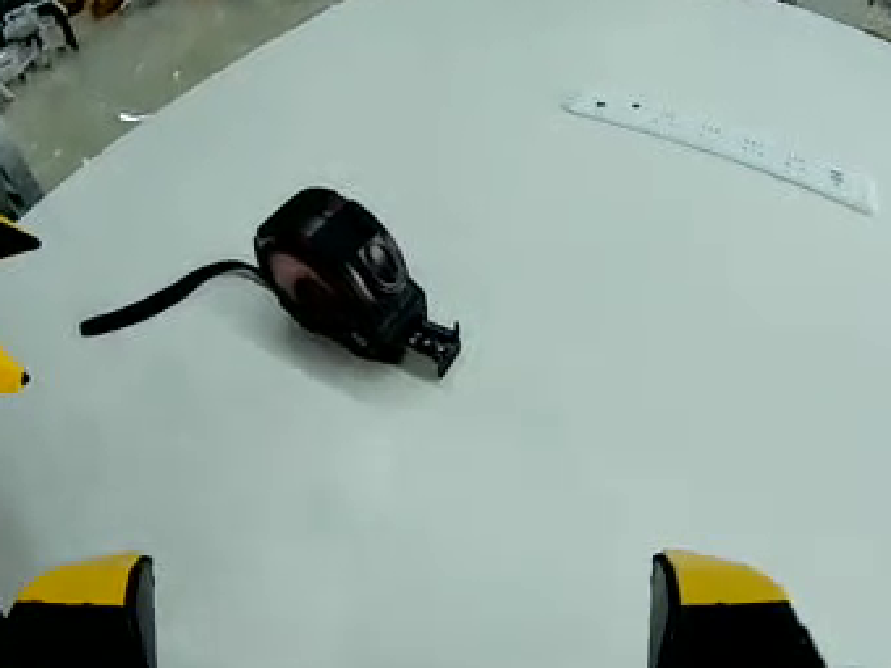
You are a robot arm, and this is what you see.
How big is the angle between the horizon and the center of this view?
52 degrees
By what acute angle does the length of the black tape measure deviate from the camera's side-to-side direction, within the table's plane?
2 degrees
